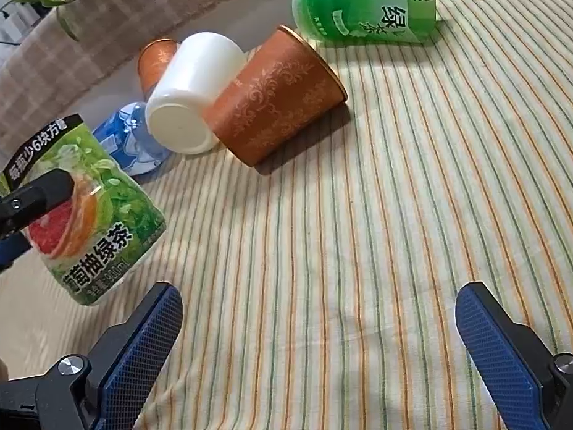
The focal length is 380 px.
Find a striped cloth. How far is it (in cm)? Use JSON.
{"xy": [553, 154], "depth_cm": 17.7}
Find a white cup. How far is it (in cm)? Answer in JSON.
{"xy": [203, 65], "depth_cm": 30.4}
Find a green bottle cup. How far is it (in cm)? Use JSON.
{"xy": [388, 3], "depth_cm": 26.7}
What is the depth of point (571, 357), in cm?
6.7
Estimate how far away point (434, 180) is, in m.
0.20
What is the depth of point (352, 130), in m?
0.26
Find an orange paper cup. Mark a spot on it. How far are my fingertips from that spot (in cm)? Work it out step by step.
Where the fingertips would meet: at (321, 286), depth: about 12.9 cm
Orange paper cup: at (286, 87), depth: about 24.1 cm
Ahead = object depth - fingertip depth = 24.1 - 12.9 = 11.2 cm
Right of the fingertips: about -2.2 cm
Down from the fingertips: about -9.7 cm
Total distance = sqrt(ahead^2 + right^2 + down^2) = sqrt(11.2^2 + (-2.2)^2 + (-9.7)^2) = 15.0 cm
